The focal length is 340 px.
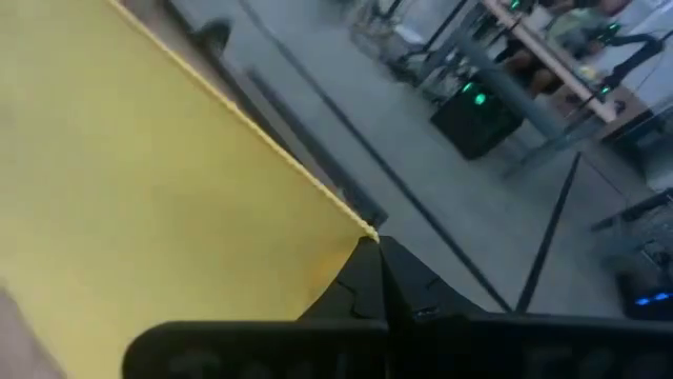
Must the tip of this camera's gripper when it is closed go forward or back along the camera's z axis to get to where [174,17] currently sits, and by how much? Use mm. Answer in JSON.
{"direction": "forward", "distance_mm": 411}

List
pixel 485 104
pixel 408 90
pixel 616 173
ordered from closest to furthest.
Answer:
pixel 485 104 < pixel 408 90 < pixel 616 173

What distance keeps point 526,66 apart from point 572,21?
439 mm

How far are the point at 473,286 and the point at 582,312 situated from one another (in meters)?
0.997

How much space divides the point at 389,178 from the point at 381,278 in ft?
6.689

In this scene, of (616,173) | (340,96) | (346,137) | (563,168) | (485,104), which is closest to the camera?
(346,137)

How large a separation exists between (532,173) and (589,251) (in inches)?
31.90

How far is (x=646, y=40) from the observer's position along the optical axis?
98.90 inches

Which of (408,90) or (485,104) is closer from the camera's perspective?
(485,104)

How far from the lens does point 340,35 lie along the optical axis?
2.908 metres

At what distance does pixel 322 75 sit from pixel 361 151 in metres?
0.683

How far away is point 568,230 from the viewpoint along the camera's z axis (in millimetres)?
2876

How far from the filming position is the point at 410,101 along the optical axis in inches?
112.57

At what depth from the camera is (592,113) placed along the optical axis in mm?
2456

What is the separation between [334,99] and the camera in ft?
7.527

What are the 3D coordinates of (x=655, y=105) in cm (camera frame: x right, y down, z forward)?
(288.1, -77.5, 306.8)

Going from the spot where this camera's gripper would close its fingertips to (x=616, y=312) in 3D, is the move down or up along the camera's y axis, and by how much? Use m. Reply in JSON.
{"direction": "down", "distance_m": 0.877}

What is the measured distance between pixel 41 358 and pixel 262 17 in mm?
2605

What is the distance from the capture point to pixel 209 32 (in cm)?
51.4

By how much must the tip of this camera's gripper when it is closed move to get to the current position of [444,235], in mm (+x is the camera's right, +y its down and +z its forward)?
(620, 246, 1927)

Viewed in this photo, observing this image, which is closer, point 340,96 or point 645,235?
point 340,96

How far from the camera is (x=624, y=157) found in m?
4.079

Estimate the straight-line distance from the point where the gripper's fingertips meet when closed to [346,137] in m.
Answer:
2.042

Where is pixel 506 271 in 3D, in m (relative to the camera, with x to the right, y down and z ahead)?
(1.050, 0.501, 2.126)

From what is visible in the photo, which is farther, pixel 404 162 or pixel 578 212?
pixel 578 212

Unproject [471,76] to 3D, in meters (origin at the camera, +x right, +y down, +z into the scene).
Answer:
(1.047, -0.905, 2.676)

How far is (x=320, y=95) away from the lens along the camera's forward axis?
2234 mm
